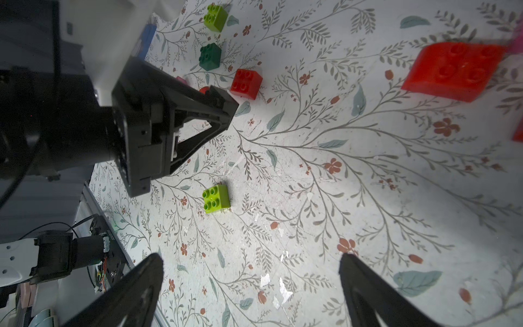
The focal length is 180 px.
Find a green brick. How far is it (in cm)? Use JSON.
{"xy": [215, 195], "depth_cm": 25.9}
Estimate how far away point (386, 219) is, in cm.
16.4
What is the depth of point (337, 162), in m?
0.194
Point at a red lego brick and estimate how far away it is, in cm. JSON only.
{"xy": [453, 69], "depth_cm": 13.7}
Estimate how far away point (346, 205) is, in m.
0.184
